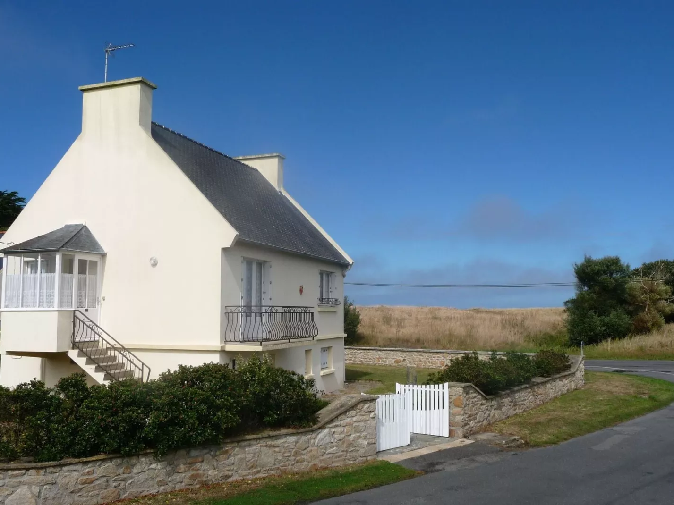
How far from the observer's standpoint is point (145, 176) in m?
17.0

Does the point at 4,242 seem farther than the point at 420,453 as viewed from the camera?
Yes

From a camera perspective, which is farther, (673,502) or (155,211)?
(155,211)

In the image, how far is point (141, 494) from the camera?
363 inches

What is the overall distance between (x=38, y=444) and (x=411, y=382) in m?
10.1

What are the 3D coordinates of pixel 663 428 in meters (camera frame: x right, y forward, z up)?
(8.79, 16.28, -4.75)

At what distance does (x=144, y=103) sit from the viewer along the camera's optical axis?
17220 mm

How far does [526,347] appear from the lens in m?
39.2

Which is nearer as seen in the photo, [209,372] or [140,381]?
[209,372]

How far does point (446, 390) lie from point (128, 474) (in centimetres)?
818

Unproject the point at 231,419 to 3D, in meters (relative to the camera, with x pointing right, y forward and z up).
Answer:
(-1.75, 10.17, -2.78)

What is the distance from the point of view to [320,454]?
11.6 m

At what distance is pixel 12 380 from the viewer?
55.8 ft

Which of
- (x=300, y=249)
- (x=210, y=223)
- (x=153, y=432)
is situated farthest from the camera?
(x=300, y=249)

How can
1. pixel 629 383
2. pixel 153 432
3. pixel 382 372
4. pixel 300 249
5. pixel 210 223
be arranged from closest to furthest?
pixel 153 432, pixel 210 223, pixel 300 249, pixel 629 383, pixel 382 372

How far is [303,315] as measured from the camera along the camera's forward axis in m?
20.0

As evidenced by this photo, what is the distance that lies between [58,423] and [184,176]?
887cm

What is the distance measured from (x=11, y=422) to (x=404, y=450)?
802 centimetres

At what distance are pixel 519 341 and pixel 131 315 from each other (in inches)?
1180

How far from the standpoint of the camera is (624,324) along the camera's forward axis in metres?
42.6

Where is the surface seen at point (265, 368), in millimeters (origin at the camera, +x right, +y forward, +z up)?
(-1382, 11833, -2258)

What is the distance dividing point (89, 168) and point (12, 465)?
1106 centimetres

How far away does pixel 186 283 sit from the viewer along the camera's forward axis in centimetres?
1629
